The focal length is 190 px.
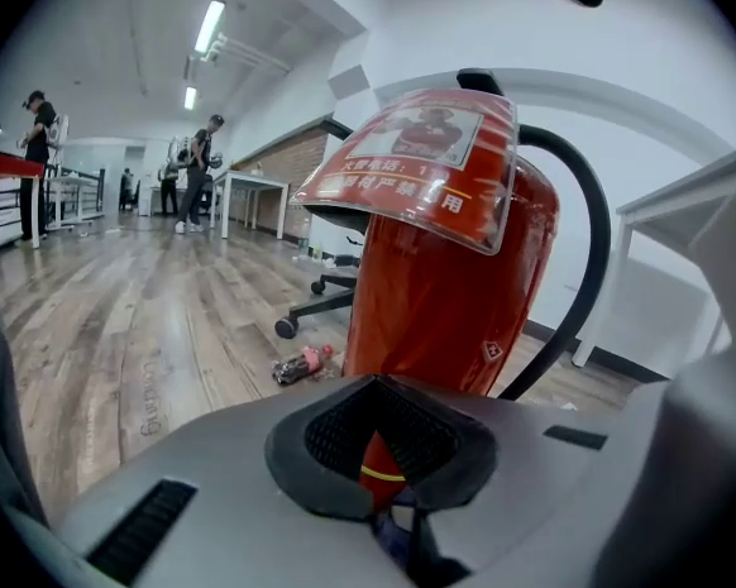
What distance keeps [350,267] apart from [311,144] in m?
1.619

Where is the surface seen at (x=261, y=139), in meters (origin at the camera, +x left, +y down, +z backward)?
(1.850, -2.596, -2.421)

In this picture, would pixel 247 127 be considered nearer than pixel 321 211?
No

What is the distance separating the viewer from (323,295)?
91.1cm

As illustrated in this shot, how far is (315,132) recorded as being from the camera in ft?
5.705

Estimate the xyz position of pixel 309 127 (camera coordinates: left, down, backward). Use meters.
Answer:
(0.697, -1.919, -1.696)

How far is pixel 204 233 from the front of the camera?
1920 mm

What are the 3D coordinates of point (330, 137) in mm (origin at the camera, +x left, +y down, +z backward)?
(335, -1362, -1342)

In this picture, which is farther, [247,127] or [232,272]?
[247,127]

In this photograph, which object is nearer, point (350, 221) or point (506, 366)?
point (350, 221)

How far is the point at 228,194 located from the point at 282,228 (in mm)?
806

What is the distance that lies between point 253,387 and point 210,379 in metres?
0.101

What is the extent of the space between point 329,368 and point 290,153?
280.5 centimetres

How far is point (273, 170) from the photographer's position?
2404 mm

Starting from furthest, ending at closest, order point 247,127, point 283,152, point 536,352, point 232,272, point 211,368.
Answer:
1. point 247,127
2. point 283,152
3. point 232,272
4. point 536,352
5. point 211,368

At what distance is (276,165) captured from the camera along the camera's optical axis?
2.346m

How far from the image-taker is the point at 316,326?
636 millimetres

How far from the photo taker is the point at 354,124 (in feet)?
3.895

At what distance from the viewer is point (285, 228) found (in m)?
2.324

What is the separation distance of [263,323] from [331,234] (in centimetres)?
108.6

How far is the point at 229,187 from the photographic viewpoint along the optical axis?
1.632 metres

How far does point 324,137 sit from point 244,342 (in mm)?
2189

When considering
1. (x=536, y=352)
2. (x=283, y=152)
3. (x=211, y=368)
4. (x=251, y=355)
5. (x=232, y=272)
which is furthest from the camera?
(x=283, y=152)
